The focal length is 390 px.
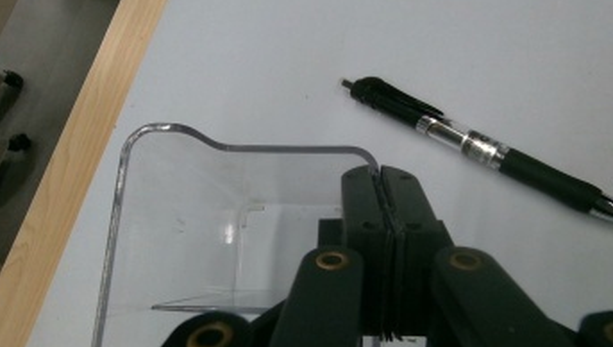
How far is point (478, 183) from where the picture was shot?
0.563 ft

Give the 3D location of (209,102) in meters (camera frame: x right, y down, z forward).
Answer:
(-0.063, -0.047, 0.263)

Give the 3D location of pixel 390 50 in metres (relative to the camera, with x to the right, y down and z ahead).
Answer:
(0.047, -0.068, 0.214)

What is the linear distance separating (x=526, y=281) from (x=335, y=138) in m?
0.115

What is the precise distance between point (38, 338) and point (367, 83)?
267 millimetres

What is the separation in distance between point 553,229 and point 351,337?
0.138 meters

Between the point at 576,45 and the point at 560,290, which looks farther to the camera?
the point at 576,45

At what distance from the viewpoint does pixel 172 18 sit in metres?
0.310

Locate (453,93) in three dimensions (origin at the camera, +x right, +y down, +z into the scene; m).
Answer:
(0.074, -0.040, 0.190)

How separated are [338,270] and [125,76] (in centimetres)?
33.9

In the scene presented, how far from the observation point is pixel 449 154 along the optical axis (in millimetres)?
182

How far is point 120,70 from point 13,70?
5.970ft

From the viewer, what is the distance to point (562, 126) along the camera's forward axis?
0.534ft

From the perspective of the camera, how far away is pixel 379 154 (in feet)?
0.649

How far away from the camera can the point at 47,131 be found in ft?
4.958

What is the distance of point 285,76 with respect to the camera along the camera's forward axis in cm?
24.2

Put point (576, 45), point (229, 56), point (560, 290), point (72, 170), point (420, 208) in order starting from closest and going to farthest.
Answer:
point (420, 208) → point (560, 290) → point (576, 45) → point (229, 56) → point (72, 170)

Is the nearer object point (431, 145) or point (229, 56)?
point (431, 145)

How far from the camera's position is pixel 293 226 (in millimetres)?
200

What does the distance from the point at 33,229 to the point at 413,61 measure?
331 mm

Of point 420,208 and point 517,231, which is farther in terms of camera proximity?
point 517,231

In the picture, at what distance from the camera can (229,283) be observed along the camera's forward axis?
7.64 inches

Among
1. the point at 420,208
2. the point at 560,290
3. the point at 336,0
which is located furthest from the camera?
the point at 336,0
